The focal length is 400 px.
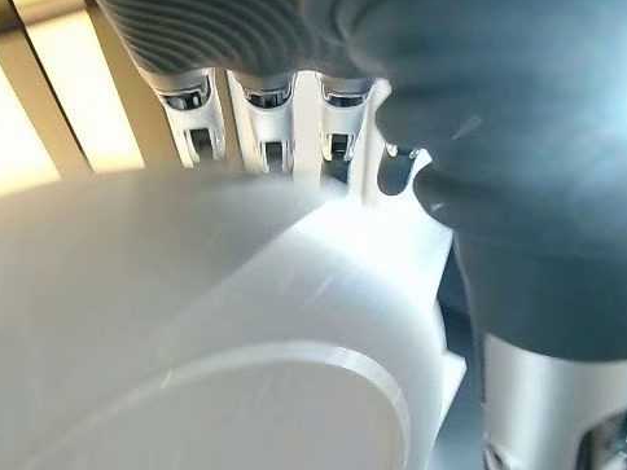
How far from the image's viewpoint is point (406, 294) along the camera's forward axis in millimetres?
109

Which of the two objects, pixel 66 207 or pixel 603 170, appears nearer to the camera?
pixel 603 170

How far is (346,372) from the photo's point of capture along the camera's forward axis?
0.11m

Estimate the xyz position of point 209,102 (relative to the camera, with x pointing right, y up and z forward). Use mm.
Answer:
(-27, 33, 105)

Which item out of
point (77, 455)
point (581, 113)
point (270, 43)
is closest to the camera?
point (581, 113)

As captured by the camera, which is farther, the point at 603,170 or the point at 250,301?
the point at 250,301

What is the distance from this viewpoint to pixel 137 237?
8.1 centimetres

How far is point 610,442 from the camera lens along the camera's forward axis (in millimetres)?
61

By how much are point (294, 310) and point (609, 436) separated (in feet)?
0.18

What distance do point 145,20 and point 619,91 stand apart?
6.4 centimetres

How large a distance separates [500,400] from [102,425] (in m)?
0.09

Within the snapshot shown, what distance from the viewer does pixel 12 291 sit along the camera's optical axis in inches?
3.64

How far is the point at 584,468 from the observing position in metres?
0.06

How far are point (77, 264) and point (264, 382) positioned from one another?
58mm

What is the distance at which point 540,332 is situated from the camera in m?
0.06

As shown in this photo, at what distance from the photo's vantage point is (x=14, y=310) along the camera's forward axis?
7.4cm

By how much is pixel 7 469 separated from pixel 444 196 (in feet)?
0.34

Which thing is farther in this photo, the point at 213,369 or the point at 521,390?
the point at 213,369

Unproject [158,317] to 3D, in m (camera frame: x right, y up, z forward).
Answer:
(-0.031, -0.017, 0.080)

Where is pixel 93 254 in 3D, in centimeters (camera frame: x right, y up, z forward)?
(-5.5, -0.5, 9.9)

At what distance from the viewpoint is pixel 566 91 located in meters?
0.04

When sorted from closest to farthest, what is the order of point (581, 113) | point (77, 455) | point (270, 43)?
1. point (581, 113)
2. point (270, 43)
3. point (77, 455)

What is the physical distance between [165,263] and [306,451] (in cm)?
9.0
